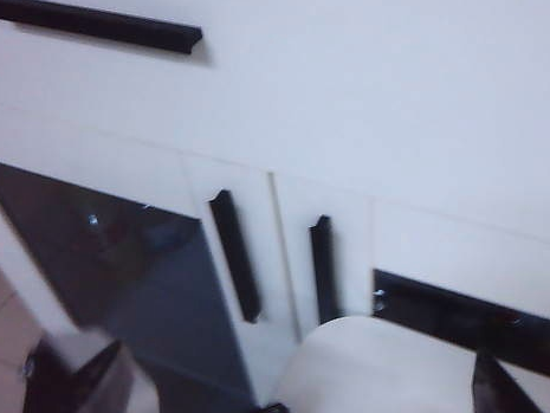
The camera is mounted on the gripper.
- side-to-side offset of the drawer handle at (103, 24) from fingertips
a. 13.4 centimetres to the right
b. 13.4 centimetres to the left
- b
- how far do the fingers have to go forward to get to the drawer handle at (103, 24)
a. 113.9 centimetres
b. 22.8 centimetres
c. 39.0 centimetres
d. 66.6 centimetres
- b
